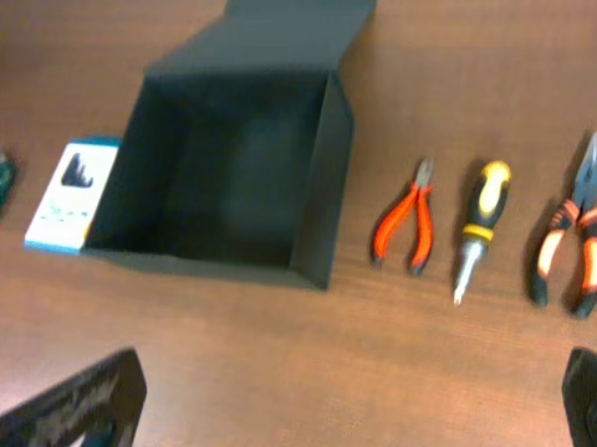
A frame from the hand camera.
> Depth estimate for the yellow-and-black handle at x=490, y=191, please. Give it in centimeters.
Close to 33.9 cm.
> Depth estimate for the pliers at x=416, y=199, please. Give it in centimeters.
Close to 37.8 cm.
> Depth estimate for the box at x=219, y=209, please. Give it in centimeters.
Close to 42.2 cm.
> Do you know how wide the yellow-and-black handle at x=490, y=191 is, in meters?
Maybe 0.028 m.
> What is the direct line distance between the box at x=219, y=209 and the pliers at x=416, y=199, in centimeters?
Roughly 20.4 cm.
